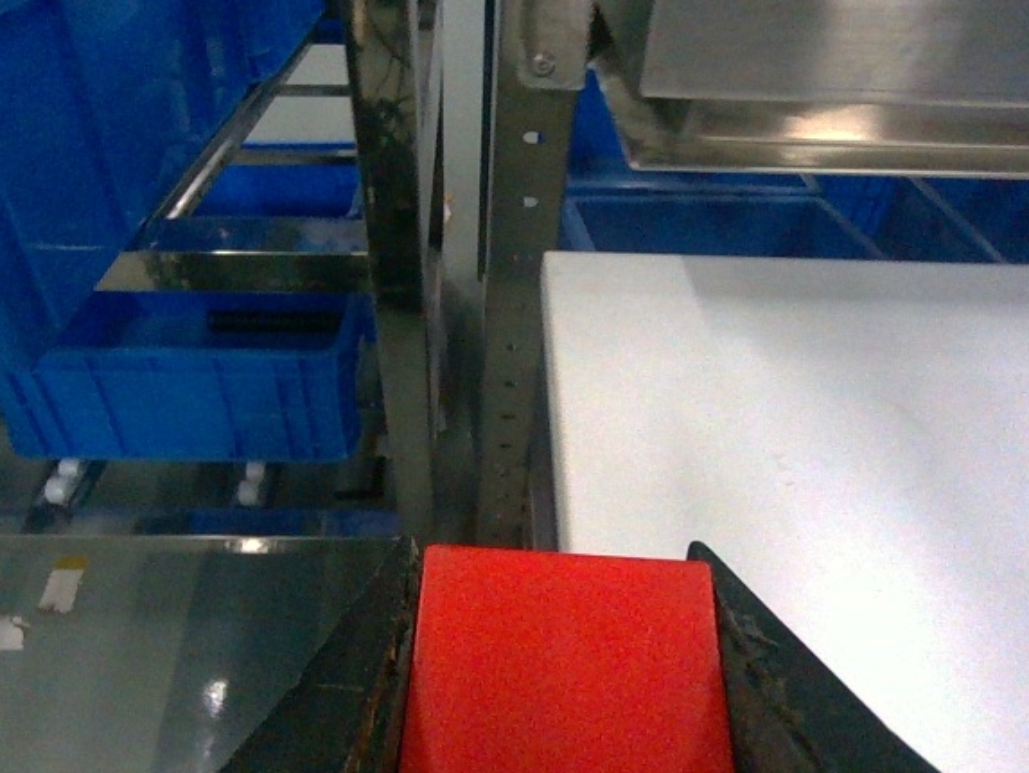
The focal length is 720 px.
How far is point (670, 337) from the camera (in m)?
0.390
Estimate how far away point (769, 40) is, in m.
0.283
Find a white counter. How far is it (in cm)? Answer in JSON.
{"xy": [792, 419], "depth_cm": 35.7}
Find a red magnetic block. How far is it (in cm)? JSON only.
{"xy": [562, 680], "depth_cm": 7.6}
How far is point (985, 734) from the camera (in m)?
0.264
